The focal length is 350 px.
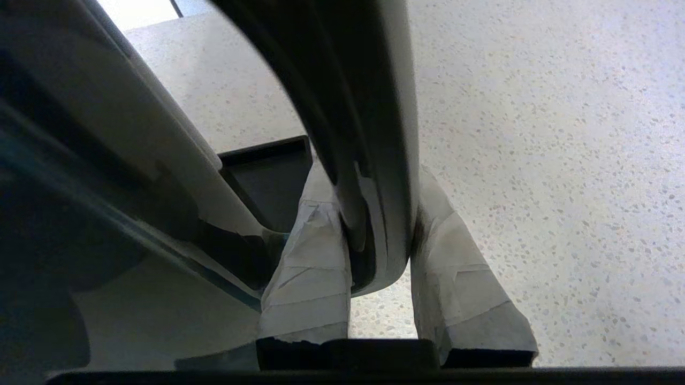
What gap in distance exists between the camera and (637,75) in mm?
283

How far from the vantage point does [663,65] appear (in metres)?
0.284

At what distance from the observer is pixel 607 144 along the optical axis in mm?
264

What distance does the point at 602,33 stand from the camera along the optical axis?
1.010ft

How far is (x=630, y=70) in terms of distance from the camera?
0.286 m

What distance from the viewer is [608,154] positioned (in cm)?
26.2
